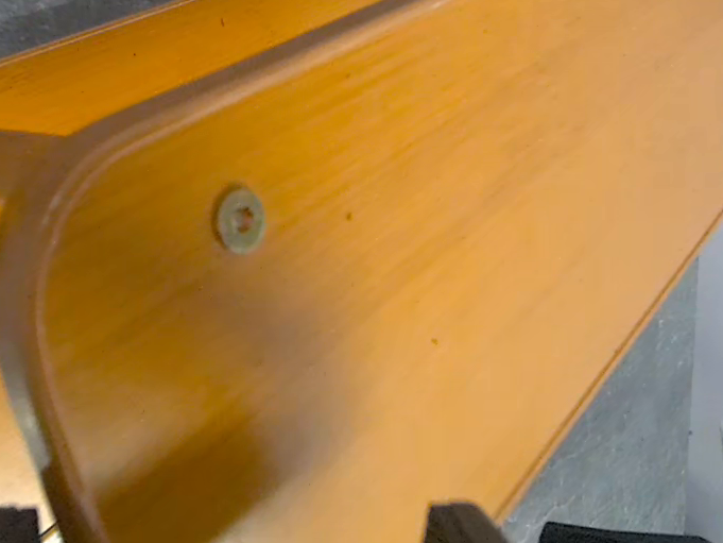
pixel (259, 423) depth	9.9cm
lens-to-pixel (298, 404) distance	10.4cm
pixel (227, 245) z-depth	9.1cm
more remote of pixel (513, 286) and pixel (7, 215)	pixel (513, 286)
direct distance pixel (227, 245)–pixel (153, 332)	1.4cm
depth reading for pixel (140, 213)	8.1cm
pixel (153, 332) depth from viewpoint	8.4cm
